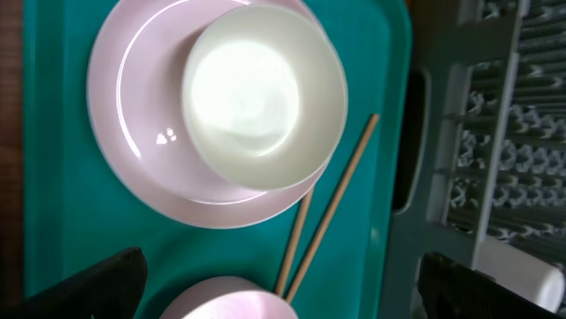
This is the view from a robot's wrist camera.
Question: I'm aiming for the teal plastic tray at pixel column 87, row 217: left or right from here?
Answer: Left.

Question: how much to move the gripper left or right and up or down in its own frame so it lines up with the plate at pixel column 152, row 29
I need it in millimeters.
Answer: 86 mm to the left and 66 mm up.

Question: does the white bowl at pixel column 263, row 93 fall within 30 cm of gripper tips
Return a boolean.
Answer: True

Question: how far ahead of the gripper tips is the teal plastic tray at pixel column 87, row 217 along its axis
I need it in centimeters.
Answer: 8.4 cm.

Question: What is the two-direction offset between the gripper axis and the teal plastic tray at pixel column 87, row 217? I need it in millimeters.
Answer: 131 mm to the left and 47 mm down.

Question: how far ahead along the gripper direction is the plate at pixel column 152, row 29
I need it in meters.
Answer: 0.135 m.

